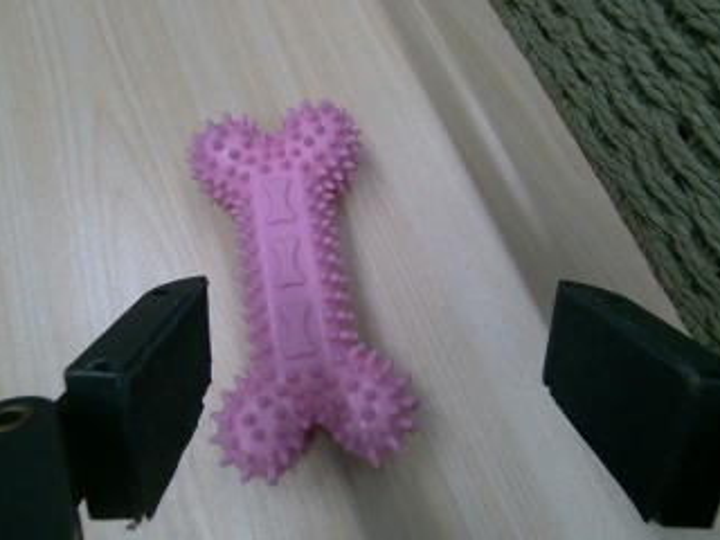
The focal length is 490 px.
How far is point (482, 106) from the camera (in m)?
0.191
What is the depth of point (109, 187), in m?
0.186
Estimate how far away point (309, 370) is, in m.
0.134
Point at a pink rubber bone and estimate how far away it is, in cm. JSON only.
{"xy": [318, 381], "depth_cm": 13.3}
